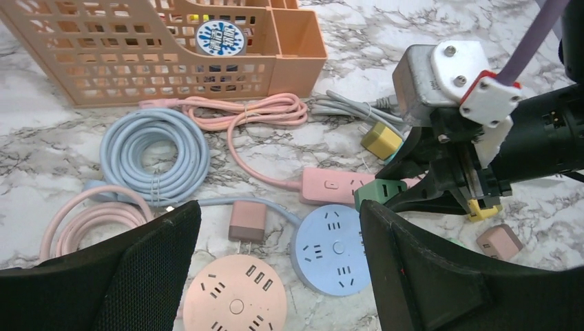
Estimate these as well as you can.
Q: For the spot at <192, 55> and the spot at <471, 178>, whose distance to the camera is larger?
A: The spot at <192, 55>.
Q: how far away is the spot at <201, 39> from the camera in this shot
A: Around 36.6 cm.
Q: The spot at <471, 178> to the spot at <203, 77>, how far?
A: Around 31.7 cm.
Q: The spot at <203, 77> vs the spot at <71, 28>, which is nearer the lens?
A: The spot at <71, 28>.
Q: Determine whether the spot at <254, 40> is positioned farther from the camera than the spot at <538, 140>.
A: Yes.
